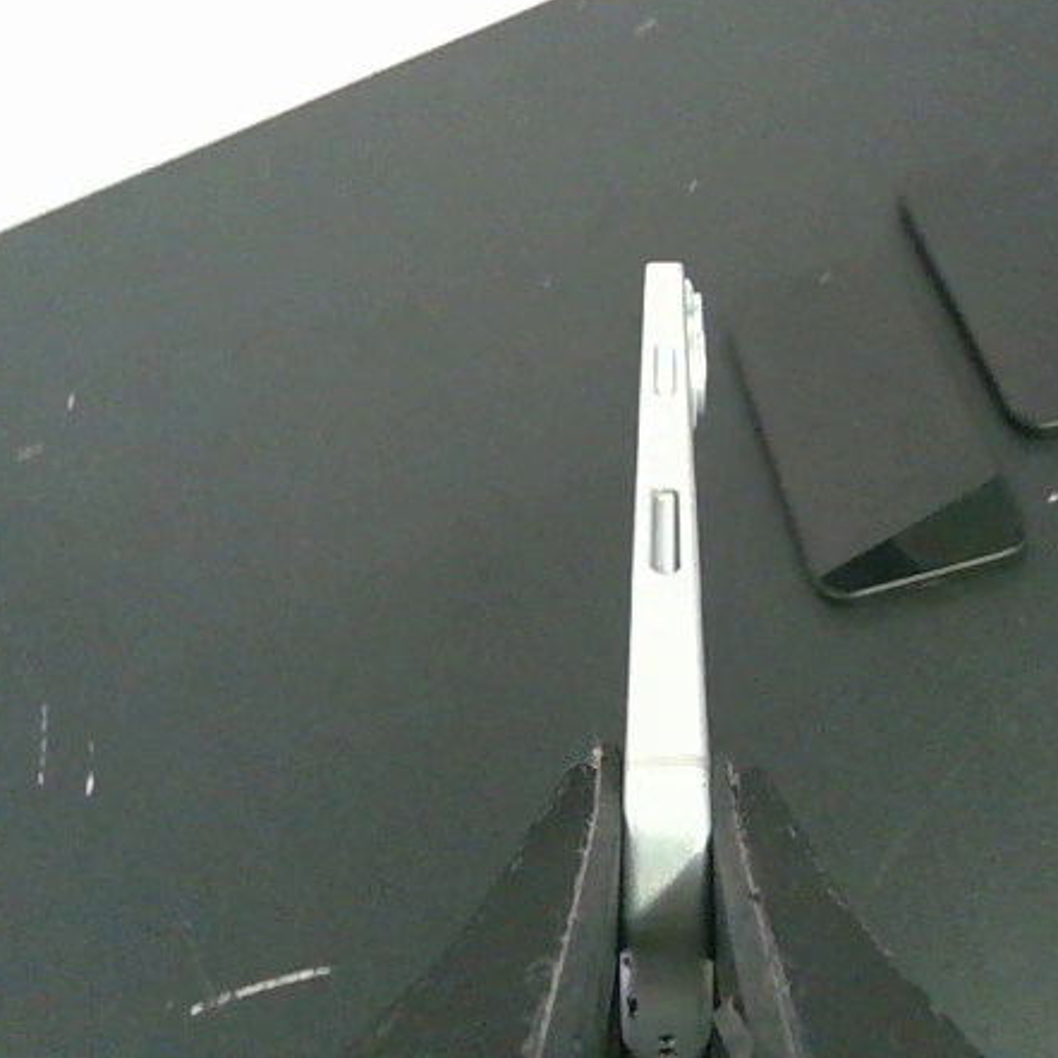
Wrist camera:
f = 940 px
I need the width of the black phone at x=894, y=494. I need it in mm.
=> Approx. 69 mm.
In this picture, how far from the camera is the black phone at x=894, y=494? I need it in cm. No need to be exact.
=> Approx. 31 cm.
